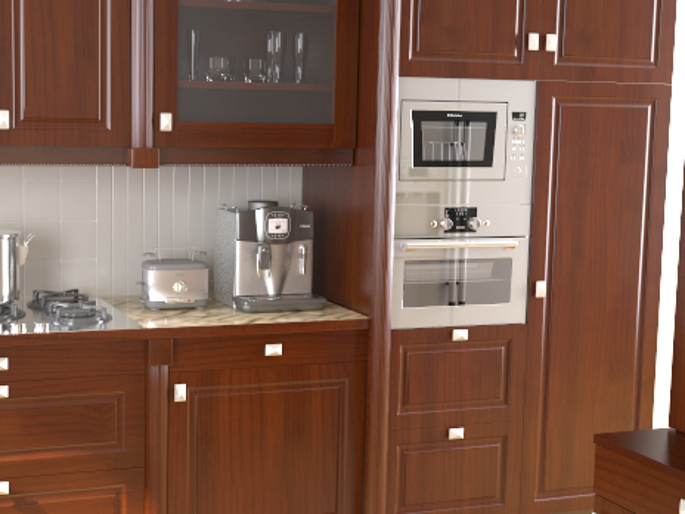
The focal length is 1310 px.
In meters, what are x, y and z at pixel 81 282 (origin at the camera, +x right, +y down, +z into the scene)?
(-0.84, 0.08, 4.17)

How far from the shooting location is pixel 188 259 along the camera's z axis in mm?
3999

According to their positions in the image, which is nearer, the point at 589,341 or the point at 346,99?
the point at 346,99

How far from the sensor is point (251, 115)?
3.85 meters

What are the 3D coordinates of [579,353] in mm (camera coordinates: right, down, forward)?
(767, 314, 4252)

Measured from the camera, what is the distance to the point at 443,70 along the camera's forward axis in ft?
12.9

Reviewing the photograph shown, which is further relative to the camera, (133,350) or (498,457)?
(498,457)

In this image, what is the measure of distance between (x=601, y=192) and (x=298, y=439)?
1259 mm

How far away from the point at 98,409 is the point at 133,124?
0.81m

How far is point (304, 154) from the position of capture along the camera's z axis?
12.9 ft

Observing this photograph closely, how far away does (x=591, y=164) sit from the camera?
419 cm

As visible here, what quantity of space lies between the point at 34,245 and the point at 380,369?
3.82 ft

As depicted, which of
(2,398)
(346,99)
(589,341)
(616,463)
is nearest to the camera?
(616,463)

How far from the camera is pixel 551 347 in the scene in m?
4.21

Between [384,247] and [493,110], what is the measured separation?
57 cm

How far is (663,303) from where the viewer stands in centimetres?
507

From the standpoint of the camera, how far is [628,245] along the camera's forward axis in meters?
4.28

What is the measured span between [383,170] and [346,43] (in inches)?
16.4

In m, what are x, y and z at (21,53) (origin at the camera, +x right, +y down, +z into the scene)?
(-0.88, -0.56, 3.57)

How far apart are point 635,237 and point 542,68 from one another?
0.65 meters

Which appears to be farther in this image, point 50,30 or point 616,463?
point 50,30

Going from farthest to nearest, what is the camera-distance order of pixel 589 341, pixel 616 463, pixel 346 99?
pixel 589 341 → pixel 346 99 → pixel 616 463

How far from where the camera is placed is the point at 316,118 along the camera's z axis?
3926 mm
